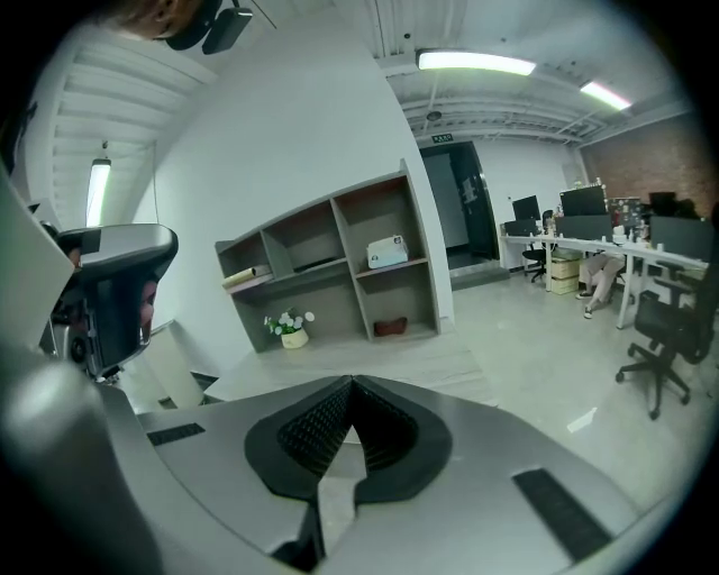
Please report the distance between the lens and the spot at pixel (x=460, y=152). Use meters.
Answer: That's 2.491 m.
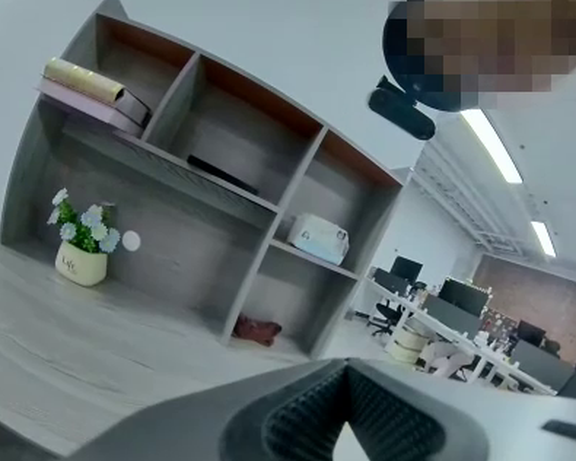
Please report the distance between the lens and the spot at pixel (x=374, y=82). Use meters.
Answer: That's 0.567 m.
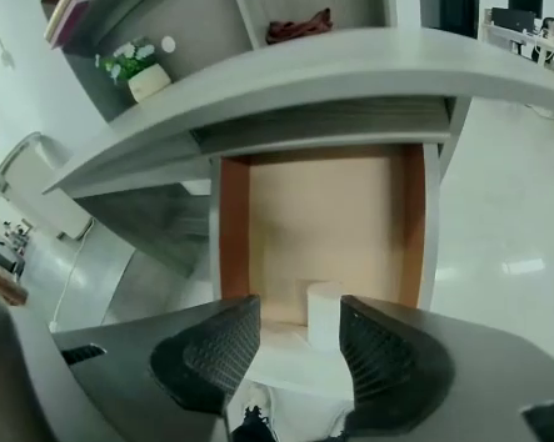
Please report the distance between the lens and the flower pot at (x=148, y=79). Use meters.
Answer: That's 0.390 m.
